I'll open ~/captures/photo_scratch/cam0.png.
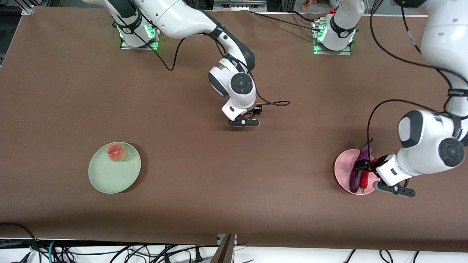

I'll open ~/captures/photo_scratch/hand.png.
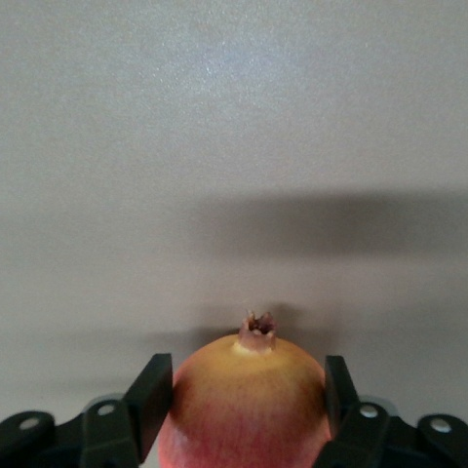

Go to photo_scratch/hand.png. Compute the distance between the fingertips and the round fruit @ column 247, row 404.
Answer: approximately 0.026 m
